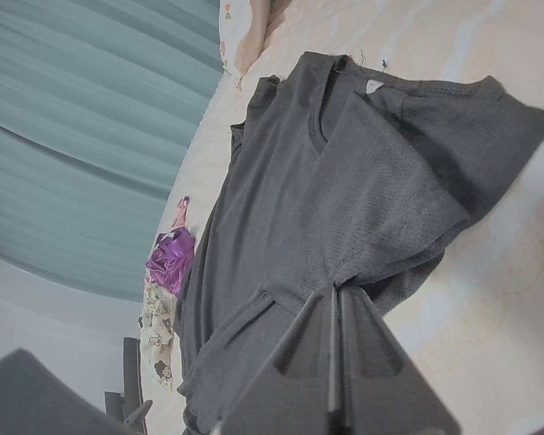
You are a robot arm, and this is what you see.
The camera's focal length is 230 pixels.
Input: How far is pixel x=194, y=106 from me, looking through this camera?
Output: Roughly 1.492 metres.
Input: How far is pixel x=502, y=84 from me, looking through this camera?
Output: Roughly 0.066 metres.
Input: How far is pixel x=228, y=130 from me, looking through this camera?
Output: Roughly 0.530 metres.
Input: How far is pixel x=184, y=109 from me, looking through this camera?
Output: Roughly 1.486 metres.
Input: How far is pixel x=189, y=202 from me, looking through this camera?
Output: Roughly 0.722 metres.
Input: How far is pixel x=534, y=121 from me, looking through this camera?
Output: Roughly 0.052 metres.
